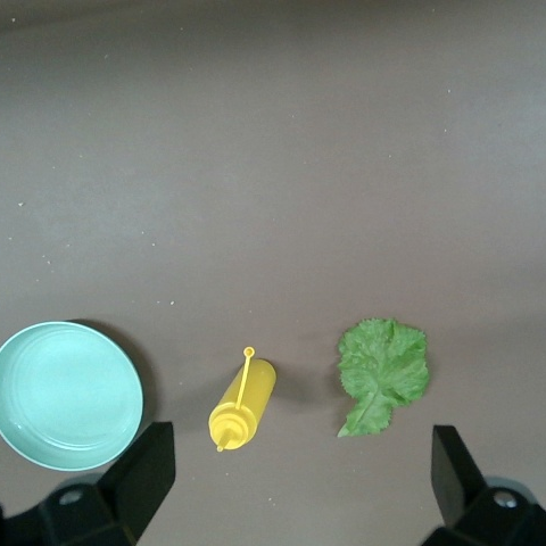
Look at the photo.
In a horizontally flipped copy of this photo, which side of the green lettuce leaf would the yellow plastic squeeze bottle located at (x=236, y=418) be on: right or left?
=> Right.
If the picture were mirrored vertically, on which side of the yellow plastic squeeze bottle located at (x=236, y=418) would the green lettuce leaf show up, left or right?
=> Right.
